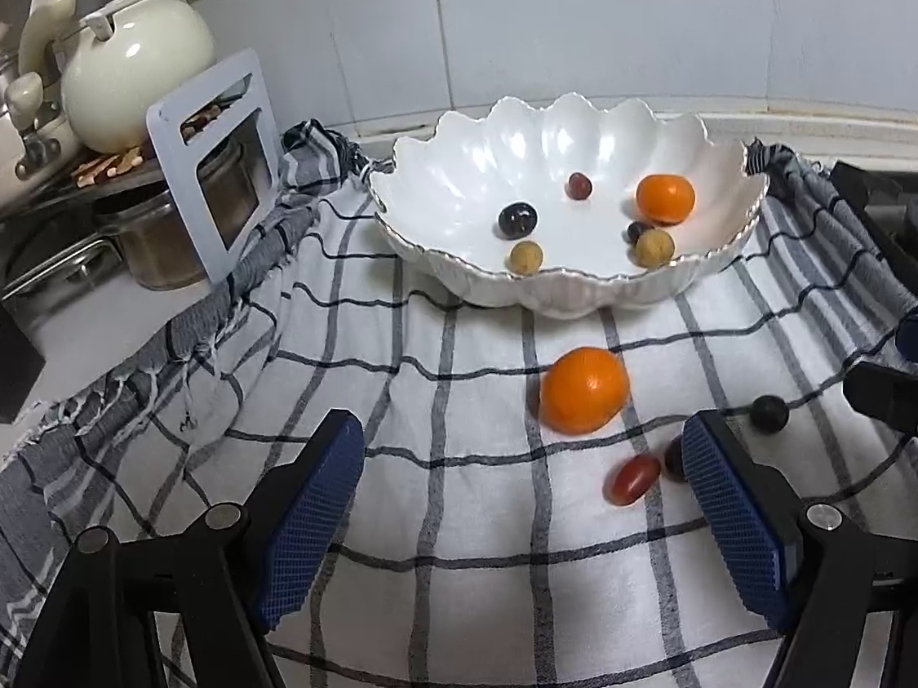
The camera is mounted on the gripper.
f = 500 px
checking depth order, the white scalloped bowl @ (448, 186) or the orange fruit @ (584, 389) nearer the camera? Reply in plain English.
The orange fruit is closer.
Straight-line distance, the checked cloth @ (494, 625) to the white scalloped bowl @ (448, 186)? Reply in plain English.
Approximately 33 cm.
Does the orange fruit @ (584, 389) fit in 2 cm of space side to side? Yes or no?
no
Measure the small dark fruit @ (516, 219) to the orange fruit @ (584, 389), straight line. Reply in plain English.
It's about 17 cm.
